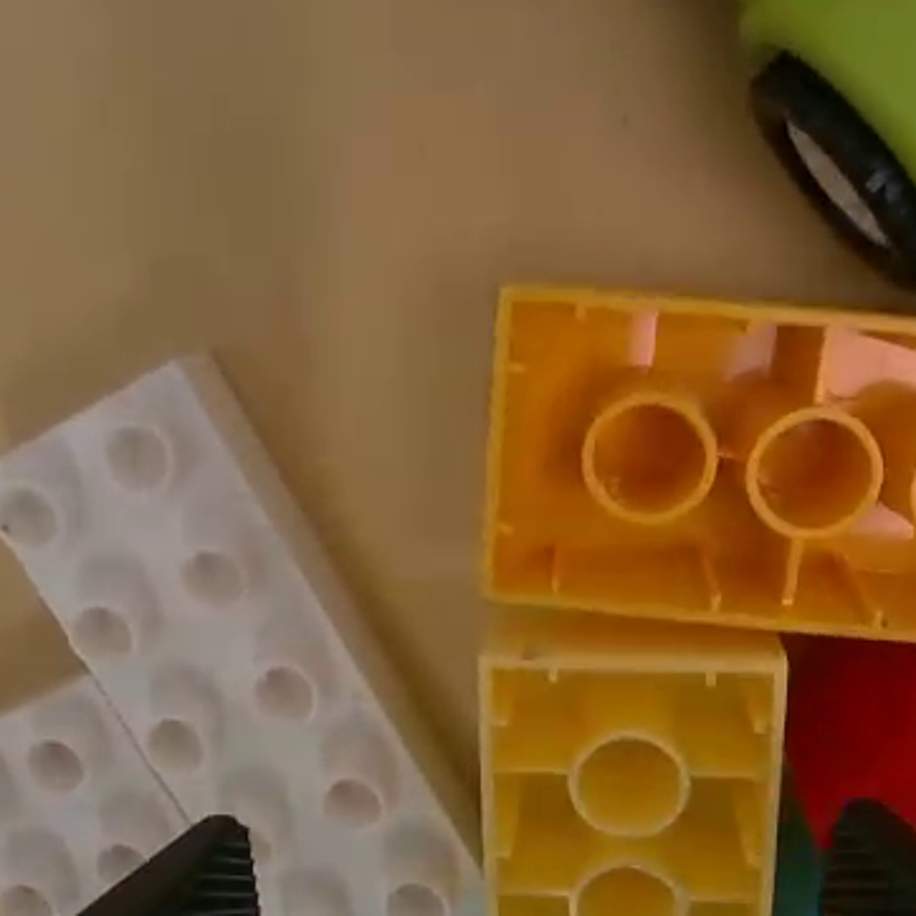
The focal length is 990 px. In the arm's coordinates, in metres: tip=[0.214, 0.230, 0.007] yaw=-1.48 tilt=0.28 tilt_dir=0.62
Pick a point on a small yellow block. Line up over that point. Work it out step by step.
Small yellow block: pixel (626, 833)
Where the gripper would land: (559, 790)
Offset right in the picture: about 0.008 m
Offset up in the picture: about -0.005 m
Picture right, in the arm's axes = (cos(yaw), sin(yaw)) = (cos(-1.48), sin(-1.48)) = (0.091, -0.996)
Picture up, in the arm's axes = (-sin(yaw), cos(yaw)) = (0.996, 0.091)
Move = offset right * picture right + offset up * picture up = 0.008 * (0.091, -0.996) + (-0.005) * (0.996, 0.091) = (-0.004, -0.008) m
New position = tip + move = (0.214, 0.230) + (-0.004, -0.008) = (0.210, 0.222) m
Distance to move = sqrt((-0.004)^2 + (-0.008)^2) = 0.009 m
Already lined up (within 0.02 m)? 0.009 < 0.02, so yes
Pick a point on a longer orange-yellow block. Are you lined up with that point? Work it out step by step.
Longer orange-yellow block: pixel (818, 466)
Where the gripper would land: (559, 790)
Offset right in the picture: about 0.026 m
Offset up in the picture: about 0.037 m
Picture right, in the arm's axes = (cos(yaw), sin(yaw)) = (cos(-1.48), sin(-1.48)) = (0.091, -0.996)
Picture up, in the arm's axes = (-sin(yaw), cos(yaw)) = (0.996, 0.091)
Move = offset right * picture right + offset up * picture up = 0.026 * (0.091, -0.996) + 0.037 * (0.996, 0.091) = (0.039, -0.023) m
New position = tip + move = (0.214, 0.230) + (0.039, -0.023) = (0.253, 0.207) m
Distance to move = sqrt(0.039^2 + (-0.023)^2) = 0.045 m
Lined up (within 0.02 m)? 0.045 >= 0.02, so no
